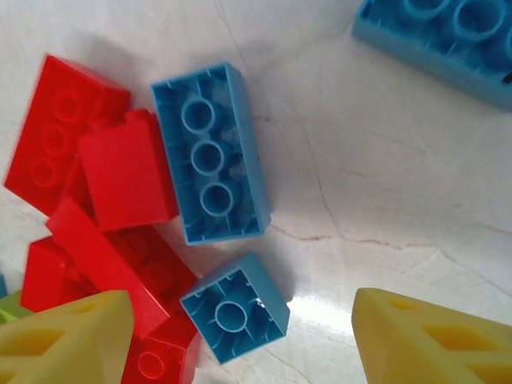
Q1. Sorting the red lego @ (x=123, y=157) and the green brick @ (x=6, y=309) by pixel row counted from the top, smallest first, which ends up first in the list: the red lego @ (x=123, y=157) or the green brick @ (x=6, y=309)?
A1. The red lego.

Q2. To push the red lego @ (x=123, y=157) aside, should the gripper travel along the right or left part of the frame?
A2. Left.

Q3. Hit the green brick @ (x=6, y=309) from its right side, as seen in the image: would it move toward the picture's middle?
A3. No.

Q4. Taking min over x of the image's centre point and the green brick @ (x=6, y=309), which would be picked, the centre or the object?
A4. The object.

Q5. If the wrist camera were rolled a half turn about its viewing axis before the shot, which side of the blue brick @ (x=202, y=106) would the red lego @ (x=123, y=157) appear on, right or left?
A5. Right.

